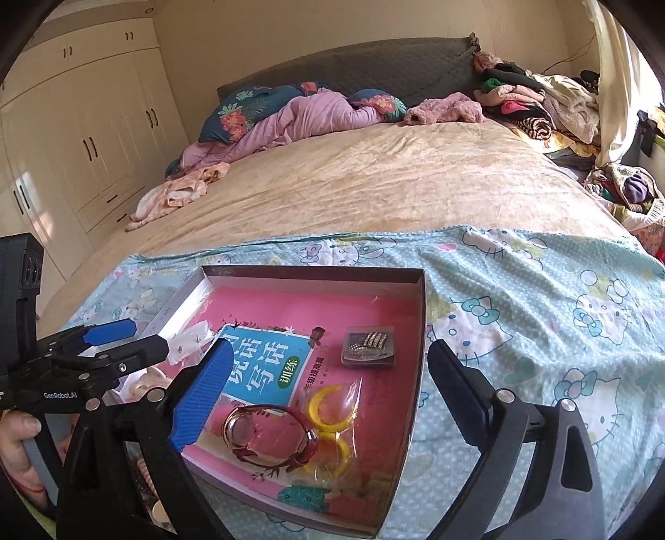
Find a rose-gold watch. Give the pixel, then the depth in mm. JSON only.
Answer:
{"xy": [266, 432], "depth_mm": 174}

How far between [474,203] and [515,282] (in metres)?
0.214

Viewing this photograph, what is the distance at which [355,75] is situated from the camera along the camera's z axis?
1.421 m

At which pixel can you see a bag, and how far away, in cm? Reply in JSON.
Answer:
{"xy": [328, 407], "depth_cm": 16.9}

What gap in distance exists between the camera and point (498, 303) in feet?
0.704

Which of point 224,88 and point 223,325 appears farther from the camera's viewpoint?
point 224,88

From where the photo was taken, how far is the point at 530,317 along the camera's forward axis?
7.32 inches

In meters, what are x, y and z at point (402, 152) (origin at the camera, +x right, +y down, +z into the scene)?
(0.208, -0.352, 0.665)

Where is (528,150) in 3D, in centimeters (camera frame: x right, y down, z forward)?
(63.7, -39.4, 56.4)

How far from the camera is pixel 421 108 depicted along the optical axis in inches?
41.06

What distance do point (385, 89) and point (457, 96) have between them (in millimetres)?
580

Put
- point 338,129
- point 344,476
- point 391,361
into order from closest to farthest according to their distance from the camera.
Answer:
point 344,476
point 391,361
point 338,129

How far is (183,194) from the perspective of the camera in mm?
877

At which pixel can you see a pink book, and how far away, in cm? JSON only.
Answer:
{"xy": [266, 362], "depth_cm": 22.8}

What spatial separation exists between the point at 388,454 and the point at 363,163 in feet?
2.185

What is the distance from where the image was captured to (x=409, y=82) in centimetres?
133.4

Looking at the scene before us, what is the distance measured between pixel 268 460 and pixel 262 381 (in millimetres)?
78

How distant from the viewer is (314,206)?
0.491m

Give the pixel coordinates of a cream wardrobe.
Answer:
[83,137]

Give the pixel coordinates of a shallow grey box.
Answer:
[420, 316]

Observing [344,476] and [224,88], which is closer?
[344,476]

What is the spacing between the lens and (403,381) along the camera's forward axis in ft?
0.615

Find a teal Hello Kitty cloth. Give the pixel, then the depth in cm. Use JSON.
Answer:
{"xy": [540, 312], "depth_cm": 18.8}
